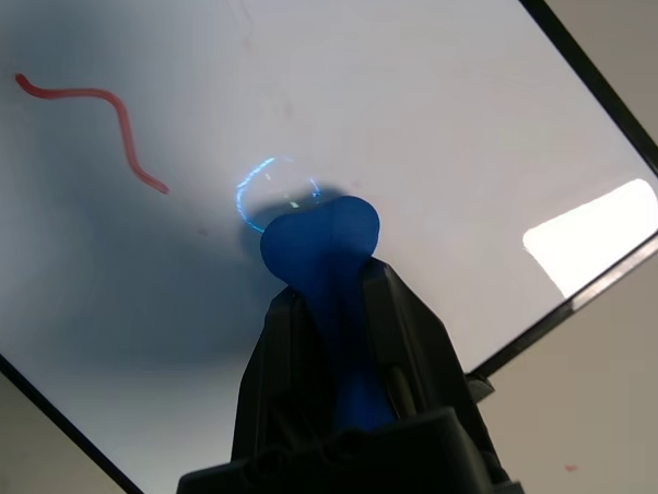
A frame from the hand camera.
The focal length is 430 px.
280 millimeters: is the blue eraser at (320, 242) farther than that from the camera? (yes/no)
no

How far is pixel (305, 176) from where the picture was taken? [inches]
5.9 inches

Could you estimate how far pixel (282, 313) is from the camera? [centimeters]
11.7 centimeters

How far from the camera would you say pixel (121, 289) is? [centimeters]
16.3 centimeters

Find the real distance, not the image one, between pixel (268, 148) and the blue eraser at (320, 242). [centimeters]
4.1 centimeters

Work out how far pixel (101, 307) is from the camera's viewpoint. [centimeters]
16.5 centimeters

